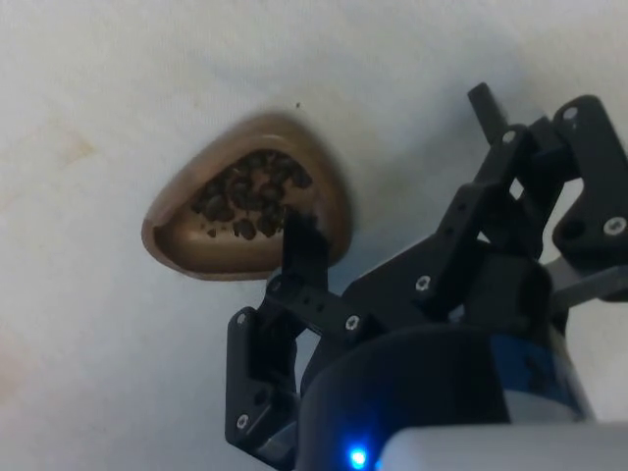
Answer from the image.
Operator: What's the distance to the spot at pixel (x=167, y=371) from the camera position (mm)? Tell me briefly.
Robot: 343mm, roughly.
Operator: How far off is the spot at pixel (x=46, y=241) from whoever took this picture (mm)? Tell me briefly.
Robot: It's 292mm away.
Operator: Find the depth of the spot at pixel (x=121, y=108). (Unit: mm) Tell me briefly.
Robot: About 252mm.
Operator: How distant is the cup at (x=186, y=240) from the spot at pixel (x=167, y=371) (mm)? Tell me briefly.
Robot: Approximately 96mm.
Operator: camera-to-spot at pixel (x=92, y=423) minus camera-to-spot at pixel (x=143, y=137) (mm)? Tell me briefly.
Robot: It's 110mm deeper.
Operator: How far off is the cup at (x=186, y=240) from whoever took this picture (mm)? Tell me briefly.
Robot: Estimated at 286mm.
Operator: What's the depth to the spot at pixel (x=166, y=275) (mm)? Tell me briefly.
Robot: About 303mm.
